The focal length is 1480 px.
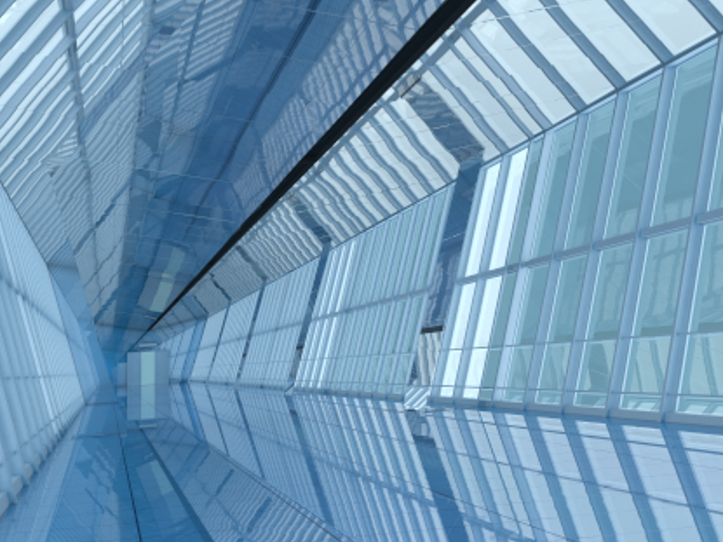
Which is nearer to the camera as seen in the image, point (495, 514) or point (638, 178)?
point (495, 514)

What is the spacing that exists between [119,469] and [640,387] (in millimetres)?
21462

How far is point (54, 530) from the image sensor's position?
1019 cm

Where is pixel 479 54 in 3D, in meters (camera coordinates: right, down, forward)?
(1.17, -2.11, 14.72)

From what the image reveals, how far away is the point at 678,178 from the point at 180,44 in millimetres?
24517

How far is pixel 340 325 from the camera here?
45443 millimetres

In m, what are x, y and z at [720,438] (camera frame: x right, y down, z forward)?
(3.30, 1.48, 14.23)

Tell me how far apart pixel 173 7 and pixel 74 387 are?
1285 centimetres

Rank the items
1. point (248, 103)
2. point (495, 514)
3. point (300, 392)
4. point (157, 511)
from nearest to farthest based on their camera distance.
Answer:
point (495, 514)
point (157, 511)
point (248, 103)
point (300, 392)

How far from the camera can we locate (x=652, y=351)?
3548 centimetres

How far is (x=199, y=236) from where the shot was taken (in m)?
34.1

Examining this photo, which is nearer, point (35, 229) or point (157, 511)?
point (157, 511)

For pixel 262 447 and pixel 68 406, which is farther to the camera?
pixel 68 406

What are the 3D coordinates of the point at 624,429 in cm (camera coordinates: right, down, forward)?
(282, 162, 1664)

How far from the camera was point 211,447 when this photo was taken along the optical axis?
19.1m

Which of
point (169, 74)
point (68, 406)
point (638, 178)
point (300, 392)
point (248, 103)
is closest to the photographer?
point (169, 74)

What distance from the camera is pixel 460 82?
1651 centimetres

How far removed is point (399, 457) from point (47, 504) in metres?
3.70

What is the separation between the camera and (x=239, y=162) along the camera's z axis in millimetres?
22044

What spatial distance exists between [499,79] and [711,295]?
63.8 ft

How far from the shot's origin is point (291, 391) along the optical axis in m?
44.8

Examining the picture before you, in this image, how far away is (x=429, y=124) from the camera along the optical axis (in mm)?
20105

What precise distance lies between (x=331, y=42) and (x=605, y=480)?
482cm
